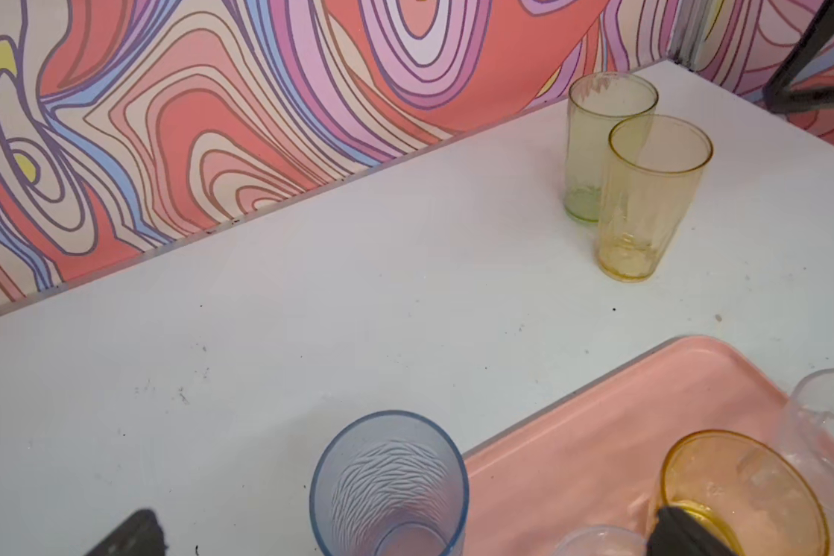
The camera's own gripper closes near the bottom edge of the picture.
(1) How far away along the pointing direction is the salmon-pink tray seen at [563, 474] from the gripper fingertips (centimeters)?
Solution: About 21.3 cm
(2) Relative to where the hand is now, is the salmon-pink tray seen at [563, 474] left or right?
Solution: Right
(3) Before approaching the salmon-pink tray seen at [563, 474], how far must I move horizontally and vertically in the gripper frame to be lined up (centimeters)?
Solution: Right by 12.3 cm; down by 22.9 cm
